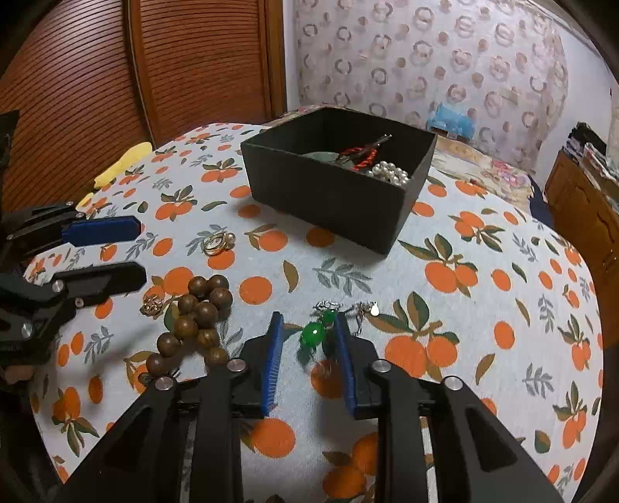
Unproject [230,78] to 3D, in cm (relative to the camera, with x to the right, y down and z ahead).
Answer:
(-36.9, -82.1, 86.7)

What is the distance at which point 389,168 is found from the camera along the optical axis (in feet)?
0.65

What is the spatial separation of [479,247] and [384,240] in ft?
0.31

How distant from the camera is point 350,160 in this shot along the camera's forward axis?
0.665ft

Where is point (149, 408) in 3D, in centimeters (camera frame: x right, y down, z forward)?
(-4.8, 4.6, 4.8)

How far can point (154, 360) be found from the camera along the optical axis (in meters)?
0.10

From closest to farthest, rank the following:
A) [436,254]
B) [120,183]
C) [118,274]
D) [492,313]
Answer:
[118,274], [492,313], [436,254], [120,183]

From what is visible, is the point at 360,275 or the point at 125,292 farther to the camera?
the point at 360,275

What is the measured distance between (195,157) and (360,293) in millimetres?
289

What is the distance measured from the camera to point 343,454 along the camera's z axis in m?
0.08

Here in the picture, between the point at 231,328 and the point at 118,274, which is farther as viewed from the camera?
the point at 231,328

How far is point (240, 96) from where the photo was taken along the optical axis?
98.0 centimetres

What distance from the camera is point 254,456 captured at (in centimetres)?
8.1

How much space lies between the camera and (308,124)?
224 millimetres

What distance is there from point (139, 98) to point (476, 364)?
106.3 cm

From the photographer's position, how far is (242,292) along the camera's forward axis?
0.15m

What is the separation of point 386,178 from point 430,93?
192.1 centimetres

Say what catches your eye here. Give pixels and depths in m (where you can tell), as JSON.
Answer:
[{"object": "wooden slatted door", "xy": [115, 77]}, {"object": "black box", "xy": [333, 193], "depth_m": 0.151}, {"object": "brown wooden bead bracelet", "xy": [197, 314]}, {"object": "yellow cloth", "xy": [119, 164], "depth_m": 0.468}]
